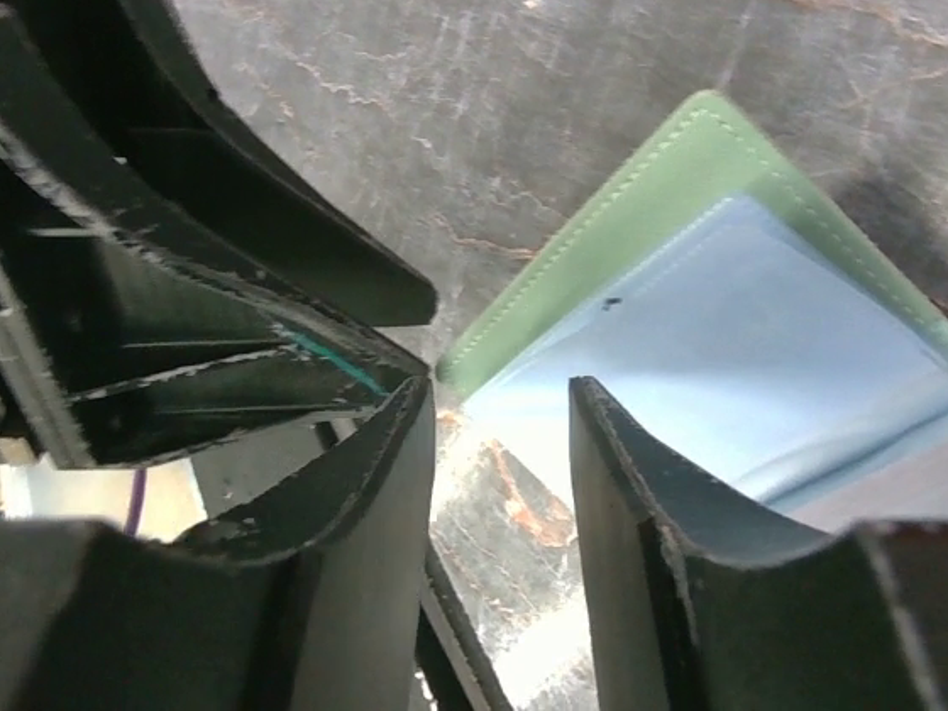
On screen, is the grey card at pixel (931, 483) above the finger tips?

No.

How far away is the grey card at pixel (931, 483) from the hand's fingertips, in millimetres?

Looks like 86 mm.

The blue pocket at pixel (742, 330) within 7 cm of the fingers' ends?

Yes.

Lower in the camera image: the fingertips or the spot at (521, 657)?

The spot at (521, 657) is lower in the camera image.

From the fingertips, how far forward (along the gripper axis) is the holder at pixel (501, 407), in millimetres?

12 mm from the fingertips.

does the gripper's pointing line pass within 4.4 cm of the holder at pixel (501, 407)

Yes.

